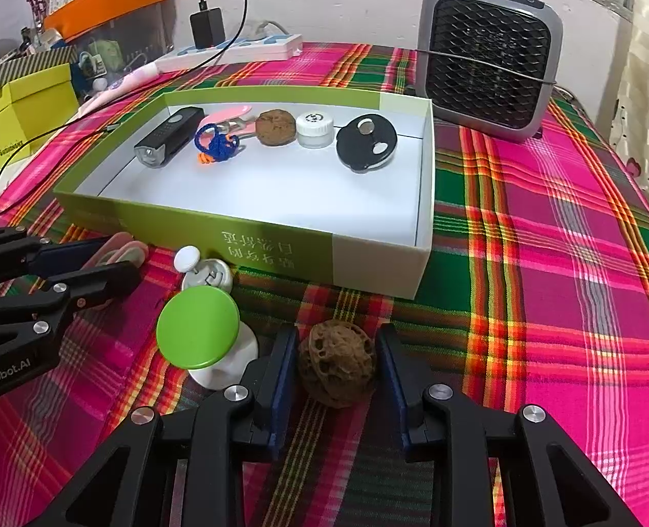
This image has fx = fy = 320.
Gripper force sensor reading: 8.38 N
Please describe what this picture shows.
Black robotic gripper fingers surround a walnut on a colourful plaid cloth, with a shallow green and white box of small items behind it and a dark, grille-fronted device in the background.

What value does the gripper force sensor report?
The gripper force sensor reports 8.38 N.

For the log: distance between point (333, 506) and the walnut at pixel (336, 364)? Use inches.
Approx. 2.2 inches

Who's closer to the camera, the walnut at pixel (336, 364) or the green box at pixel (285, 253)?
The walnut

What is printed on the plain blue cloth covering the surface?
The cloth is not plain blue; it is multicoloured plaid.

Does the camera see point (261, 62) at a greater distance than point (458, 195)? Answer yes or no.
Yes

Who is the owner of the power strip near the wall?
The photo does not indicate who owns the power strip.

